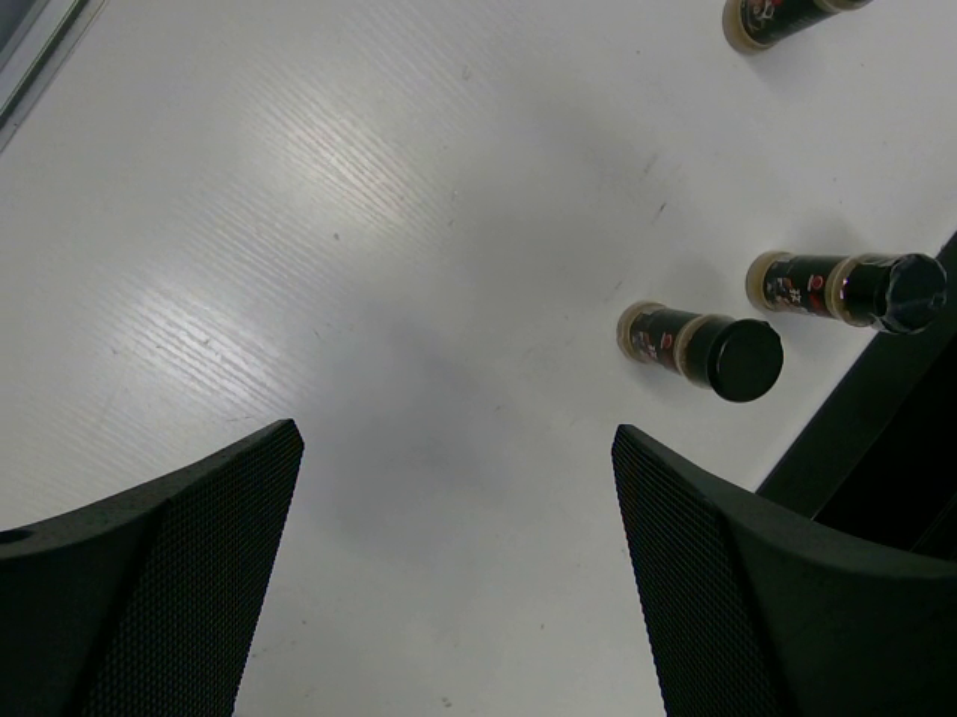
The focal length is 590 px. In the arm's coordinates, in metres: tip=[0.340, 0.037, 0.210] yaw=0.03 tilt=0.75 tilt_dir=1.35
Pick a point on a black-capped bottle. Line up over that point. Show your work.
Black-capped bottle: pixel (755, 23)
Spot straight below the gripper: (393, 338)
Offset right in the picture ≈ 0.201 m
Offset up in the picture ≈ 0.178 m
Picture right, in the arm's axes = (cos(yaw), sin(yaw)) = (cos(0.03), sin(0.03)) = (1.000, 0.030)
Picture up, in the arm's axes = (-sin(yaw), cos(yaw)) = (-0.030, 1.000)
Move = offset right · picture right + offset up · picture up = 0.201 · (1.000, 0.030) + 0.178 · (-0.030, 1.000) = (0.196, 0.184) m
New position = tip + move = (0.340, 0.037) + (0.196, 0.184) = (0.536, 0.221) m
Length of the move = √(0.196² + 0.184²) = 0.269 m
Lined up before moving (within 0.02 m)? 0.269 ≥ 0.02, so no
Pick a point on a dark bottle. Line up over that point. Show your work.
Dark bottle: pixel (728, 357)
Spot straight below the gripper: (393, 338)
Offset right in the picture ≈ 0.147 m
Offset up in the picture ≈ 0.001 m
Picture right, in the arm's axes = (cos(yaw), sin(yaw)) = (cos(0.03), sin(0.03)) = (1.000, 0.030)
Picture up, in the arm's axes = (-sin(yaw), cos(yaw)) = (-0.030, 1.000)
Move = offset right · picture right + offset up · picture up = 0.147 · (1.000, 0.030) + 0.001 · (-0.030, 1.000) = (0.147, 0.005) m
New position = tip + move = (0.340, 0.037) + (0.147, 0.005) = (0.487, 0.042) m
Length of the move = √(0.147² + 0.005²) = 0.147 m
Lined up before moving (within 0.02 m)? 0.147 ≥ 0.02, so no
